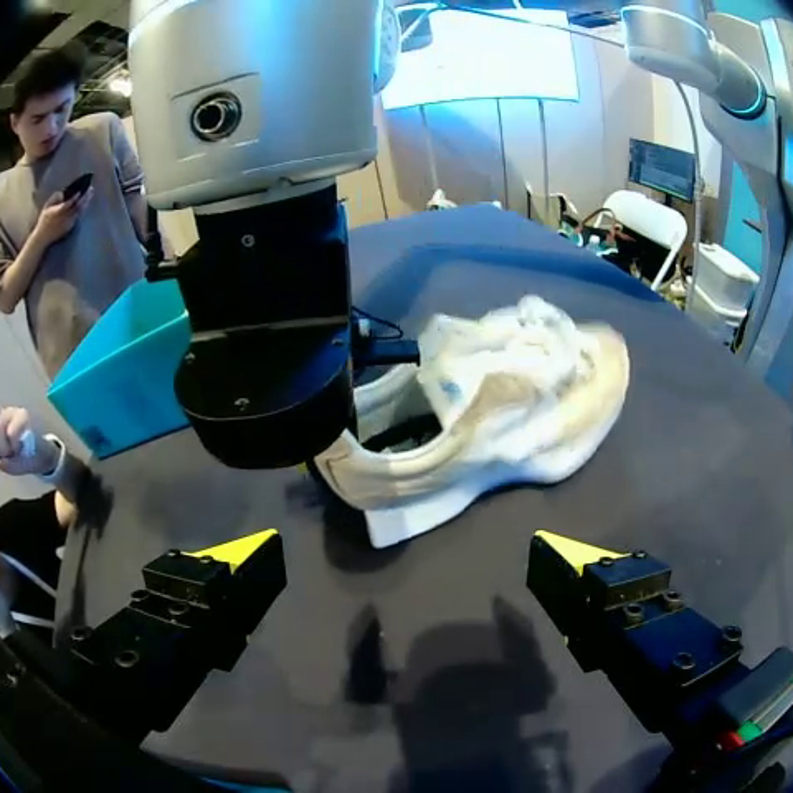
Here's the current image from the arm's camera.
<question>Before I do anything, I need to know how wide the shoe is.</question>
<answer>13.5 cm</answer>
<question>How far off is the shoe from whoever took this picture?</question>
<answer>22.6 cm</answer>
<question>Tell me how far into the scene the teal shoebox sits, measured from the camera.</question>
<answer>32.0 cm</answer>
